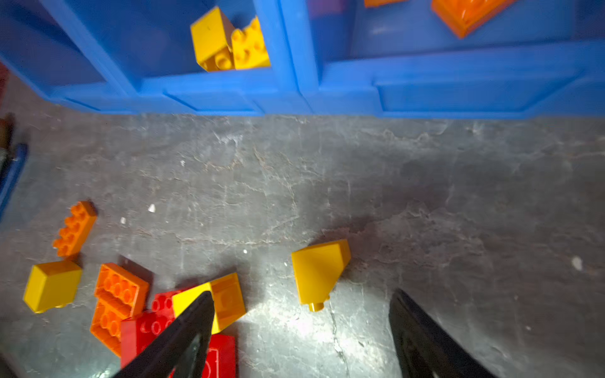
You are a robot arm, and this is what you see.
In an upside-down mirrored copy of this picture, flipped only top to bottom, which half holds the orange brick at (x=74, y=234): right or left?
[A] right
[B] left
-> B
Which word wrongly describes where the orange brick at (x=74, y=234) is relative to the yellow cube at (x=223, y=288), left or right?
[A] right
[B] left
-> A
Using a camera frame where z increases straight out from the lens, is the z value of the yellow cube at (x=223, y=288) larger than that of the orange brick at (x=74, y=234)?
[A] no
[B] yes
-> A
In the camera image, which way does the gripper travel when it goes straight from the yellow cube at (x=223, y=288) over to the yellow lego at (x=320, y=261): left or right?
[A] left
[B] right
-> B
